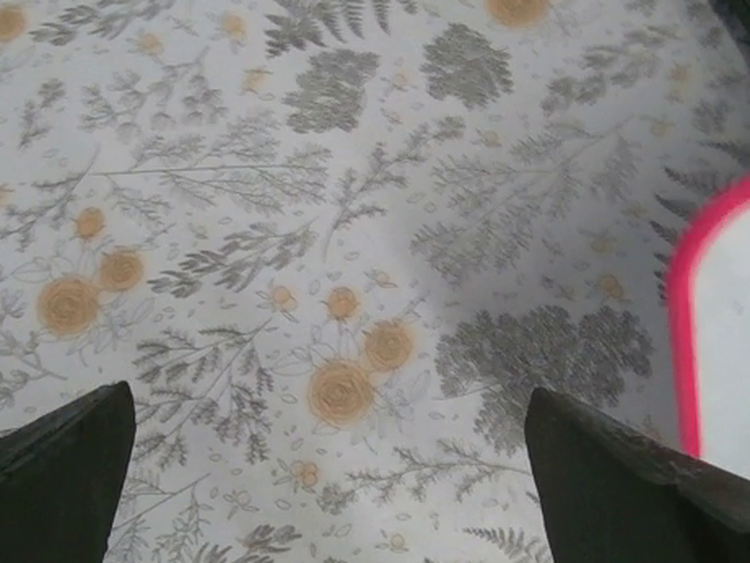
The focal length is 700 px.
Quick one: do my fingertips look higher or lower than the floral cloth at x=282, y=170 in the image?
lower
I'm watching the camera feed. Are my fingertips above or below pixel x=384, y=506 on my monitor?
above
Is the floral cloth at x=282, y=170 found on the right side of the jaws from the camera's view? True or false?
false
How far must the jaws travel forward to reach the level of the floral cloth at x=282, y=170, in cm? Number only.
28.6
